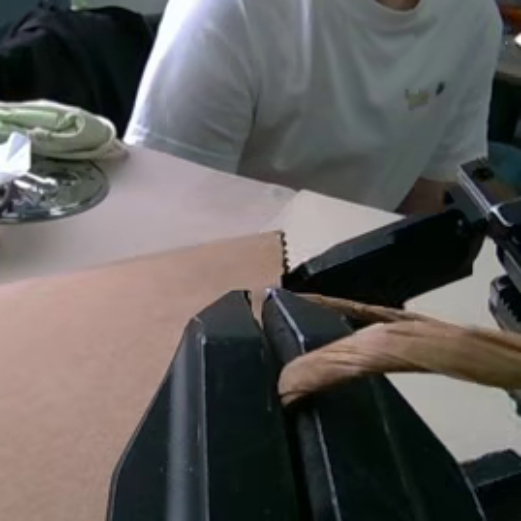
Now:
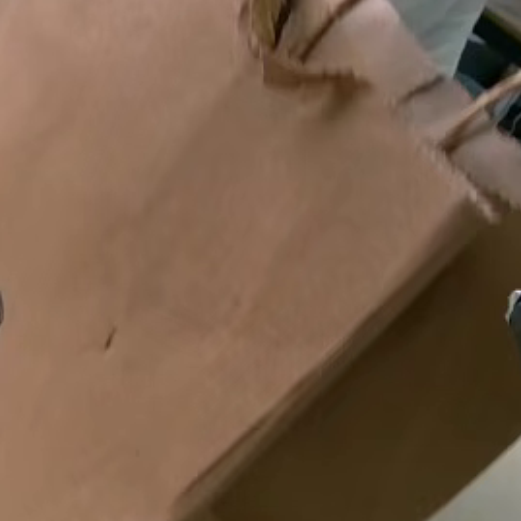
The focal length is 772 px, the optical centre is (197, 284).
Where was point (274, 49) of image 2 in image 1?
moved
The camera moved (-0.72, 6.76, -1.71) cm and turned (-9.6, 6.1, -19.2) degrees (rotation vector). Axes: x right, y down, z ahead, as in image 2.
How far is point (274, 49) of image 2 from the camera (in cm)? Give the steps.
In image 1: it moved, so can't triangulate
Depth ≈ 15.2 cm
